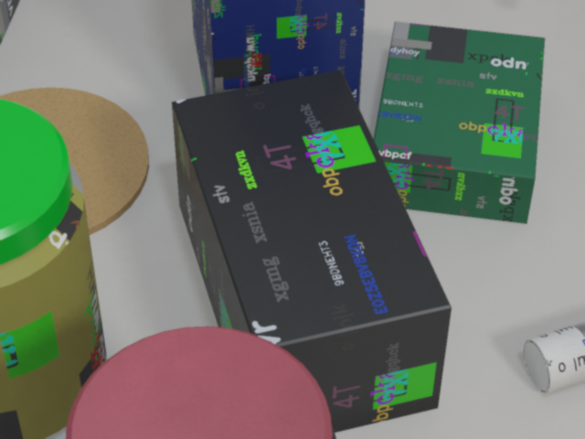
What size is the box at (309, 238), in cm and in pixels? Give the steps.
Real span ≈ 14.0 cm
Edges: (260, 85), (369, 423)
Span in the image = √((369 - 260)² + (423 - 85)²) = 355 px
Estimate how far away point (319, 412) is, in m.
0.416
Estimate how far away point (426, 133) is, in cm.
60.5
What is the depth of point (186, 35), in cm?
69.1
